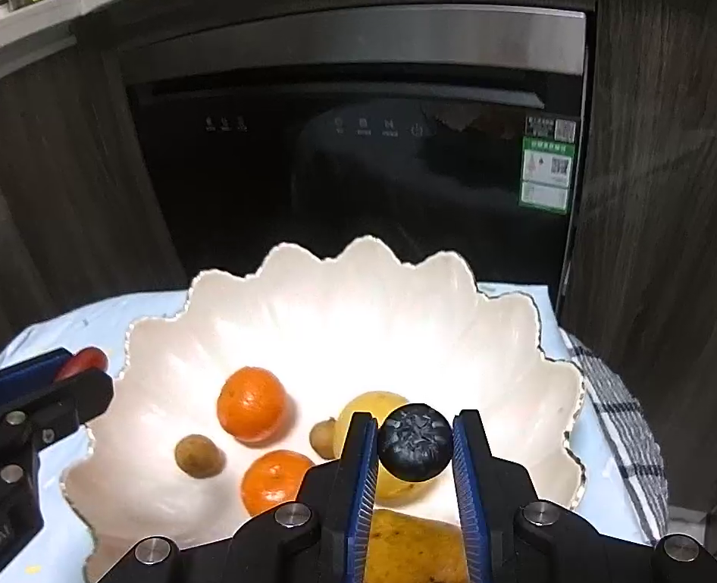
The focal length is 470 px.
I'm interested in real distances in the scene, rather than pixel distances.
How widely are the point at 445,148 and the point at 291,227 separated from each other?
9.24 inches

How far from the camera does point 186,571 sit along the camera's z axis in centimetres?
6.9

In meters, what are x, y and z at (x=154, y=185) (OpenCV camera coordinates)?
(-0.318, -0.163, 0.662)

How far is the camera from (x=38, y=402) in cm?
12.3

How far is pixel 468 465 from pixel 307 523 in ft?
0.122

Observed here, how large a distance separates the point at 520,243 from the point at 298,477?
0.301 meters

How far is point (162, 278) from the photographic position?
2.537ft

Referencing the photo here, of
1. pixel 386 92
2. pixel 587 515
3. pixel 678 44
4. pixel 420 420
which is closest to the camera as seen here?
pixel 420 420

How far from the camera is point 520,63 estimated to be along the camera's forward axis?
0.316 metres

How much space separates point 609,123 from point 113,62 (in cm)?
62.8

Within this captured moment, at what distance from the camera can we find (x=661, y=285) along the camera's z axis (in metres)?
0.361

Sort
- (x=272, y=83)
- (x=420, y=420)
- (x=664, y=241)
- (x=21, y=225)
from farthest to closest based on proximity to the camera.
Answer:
(x=21, y=225)
(x=272, y=83)
(x=664, y=241)
(x=420, y=420)

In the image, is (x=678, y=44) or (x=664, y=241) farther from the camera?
(x=664, y=241)

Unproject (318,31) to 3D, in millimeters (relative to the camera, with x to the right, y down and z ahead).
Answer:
(-42, -238, 382)

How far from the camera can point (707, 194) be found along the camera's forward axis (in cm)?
29.2

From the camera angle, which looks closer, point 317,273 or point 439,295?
point 439,295

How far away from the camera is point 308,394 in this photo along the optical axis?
0.314m

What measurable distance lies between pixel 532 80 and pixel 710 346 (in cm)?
30.9

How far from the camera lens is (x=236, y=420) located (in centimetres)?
26.6

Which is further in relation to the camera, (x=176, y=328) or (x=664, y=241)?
(x=664, y=241)

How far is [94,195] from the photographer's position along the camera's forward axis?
0.615 metres

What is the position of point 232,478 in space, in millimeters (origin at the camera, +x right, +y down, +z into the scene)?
(-80, 114, 265)

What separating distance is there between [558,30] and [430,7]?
0.339 feet
